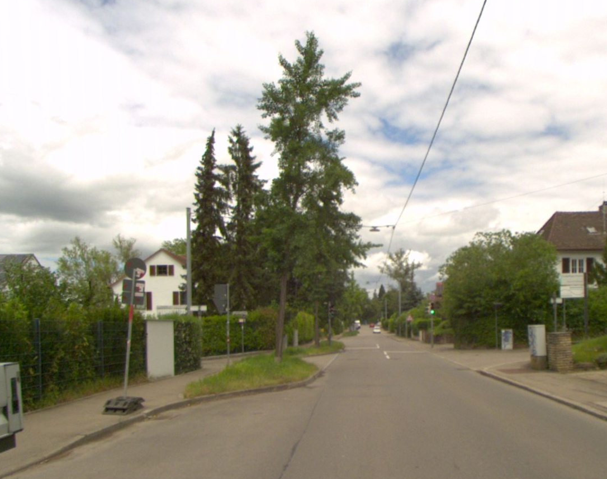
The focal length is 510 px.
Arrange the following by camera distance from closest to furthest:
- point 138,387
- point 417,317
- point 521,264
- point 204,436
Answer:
point 204,436, point 138,387, point 521,264, point 417,317

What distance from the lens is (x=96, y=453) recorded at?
24.4 feet

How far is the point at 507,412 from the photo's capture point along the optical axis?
8.71 meters

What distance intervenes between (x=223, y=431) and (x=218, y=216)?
27258 millimetres

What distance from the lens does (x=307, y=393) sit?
42.1 ft

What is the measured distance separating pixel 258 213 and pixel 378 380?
640 centimetres

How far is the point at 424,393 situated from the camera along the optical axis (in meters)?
11.5

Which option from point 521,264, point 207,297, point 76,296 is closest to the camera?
point 521,264

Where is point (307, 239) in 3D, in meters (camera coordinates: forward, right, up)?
(15.98, 0.24, -0.08)

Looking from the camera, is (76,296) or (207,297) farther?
(76,296)

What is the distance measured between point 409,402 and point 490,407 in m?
1.70

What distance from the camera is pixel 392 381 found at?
1448cm

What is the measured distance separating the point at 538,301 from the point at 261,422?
22.4m

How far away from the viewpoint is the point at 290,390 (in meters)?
13.1

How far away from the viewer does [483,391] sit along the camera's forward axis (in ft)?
38.2

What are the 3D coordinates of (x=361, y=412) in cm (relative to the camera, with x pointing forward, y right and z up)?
(937, 115, -332)

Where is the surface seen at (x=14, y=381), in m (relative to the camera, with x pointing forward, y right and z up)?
(9.31, -4.98, -2.53)

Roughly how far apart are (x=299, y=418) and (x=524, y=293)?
21113 millimetres

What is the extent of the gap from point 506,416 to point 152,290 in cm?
4376

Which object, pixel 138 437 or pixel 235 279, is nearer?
pixel 138 437

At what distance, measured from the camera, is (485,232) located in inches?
1196

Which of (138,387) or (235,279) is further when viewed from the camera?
(235,279)

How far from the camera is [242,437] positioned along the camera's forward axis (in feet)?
25.7
